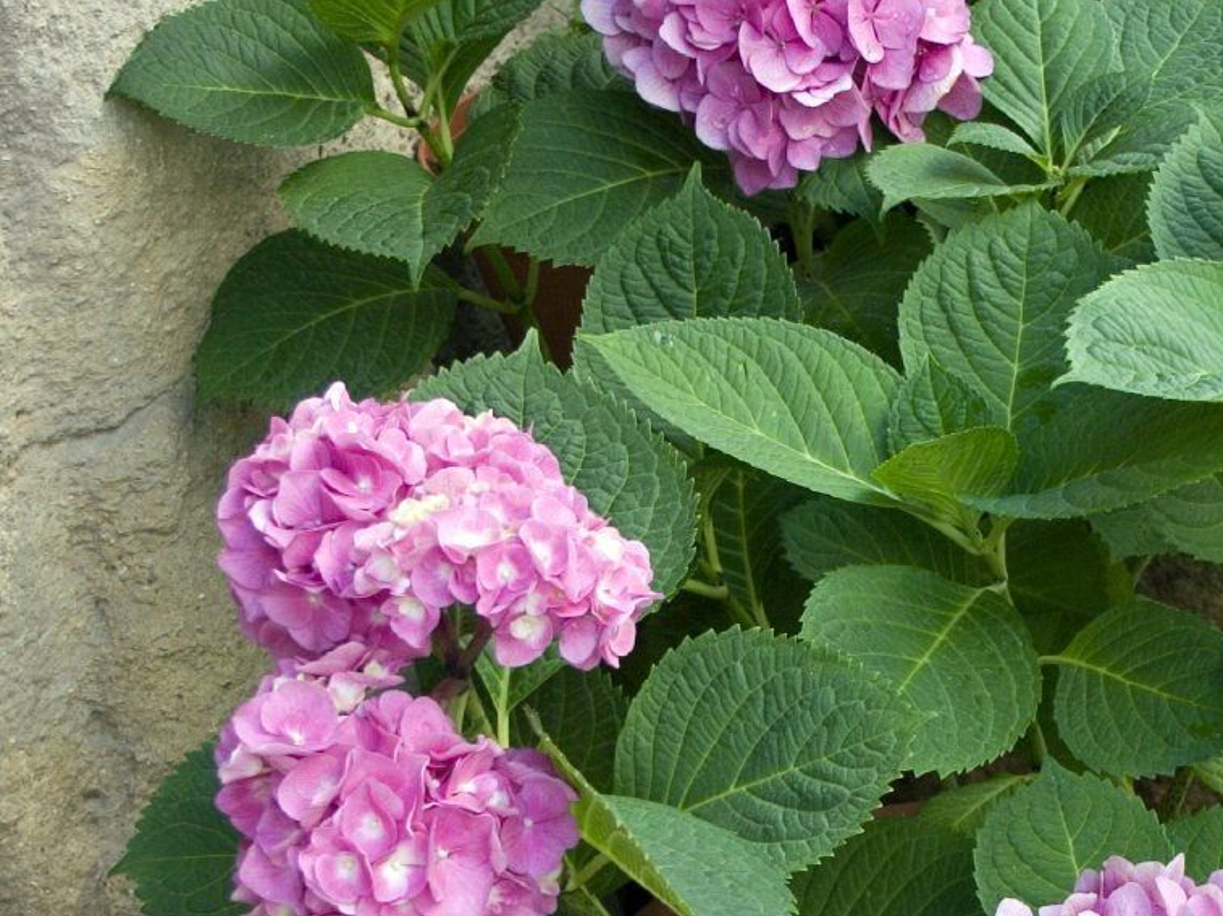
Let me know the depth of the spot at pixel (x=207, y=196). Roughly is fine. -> approx. 1.6 metres
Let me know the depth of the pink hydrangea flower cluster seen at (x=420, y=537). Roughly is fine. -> approx. 1.3 metres
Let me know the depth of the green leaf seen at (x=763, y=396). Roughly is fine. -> approx. 1.5 metres
